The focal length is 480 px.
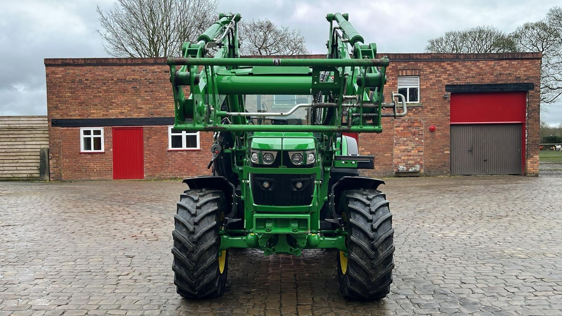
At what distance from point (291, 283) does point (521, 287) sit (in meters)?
2.63

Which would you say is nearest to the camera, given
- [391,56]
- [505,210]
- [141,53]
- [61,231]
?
[61,231]

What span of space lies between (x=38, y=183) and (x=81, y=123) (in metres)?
3.21

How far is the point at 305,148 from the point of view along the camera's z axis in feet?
15.8

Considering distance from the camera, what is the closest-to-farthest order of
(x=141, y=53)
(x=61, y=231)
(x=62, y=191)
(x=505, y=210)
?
1. (x=61, y=231)
2. (x=505, y=210)
3. (x=62, y=191)
4. (x=141, y=53)

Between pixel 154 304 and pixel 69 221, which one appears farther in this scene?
pixel 69 221

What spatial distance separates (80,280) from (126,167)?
1674 cm

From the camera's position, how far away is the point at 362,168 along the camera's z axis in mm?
5367

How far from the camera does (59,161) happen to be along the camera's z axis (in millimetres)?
22031

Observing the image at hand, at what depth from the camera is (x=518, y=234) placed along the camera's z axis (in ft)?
28.3

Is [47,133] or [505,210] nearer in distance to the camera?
[505,210]

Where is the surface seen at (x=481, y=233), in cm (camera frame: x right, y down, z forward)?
(365, 138, 880)

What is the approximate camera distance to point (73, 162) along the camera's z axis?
22.0 metres

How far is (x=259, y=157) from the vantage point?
4812 mm

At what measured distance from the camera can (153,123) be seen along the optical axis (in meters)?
21.7

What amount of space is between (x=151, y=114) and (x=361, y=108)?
721 inches

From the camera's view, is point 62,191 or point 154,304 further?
point 62,191

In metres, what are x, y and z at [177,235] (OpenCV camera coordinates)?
(-1.01, 0.76, 4.74)

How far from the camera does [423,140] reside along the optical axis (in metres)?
21.7

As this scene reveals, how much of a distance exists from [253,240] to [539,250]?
4.99 meters

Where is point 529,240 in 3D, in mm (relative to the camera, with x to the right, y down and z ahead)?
(4192, 1391, 8164)

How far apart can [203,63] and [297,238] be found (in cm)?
191

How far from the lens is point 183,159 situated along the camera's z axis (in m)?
22.0
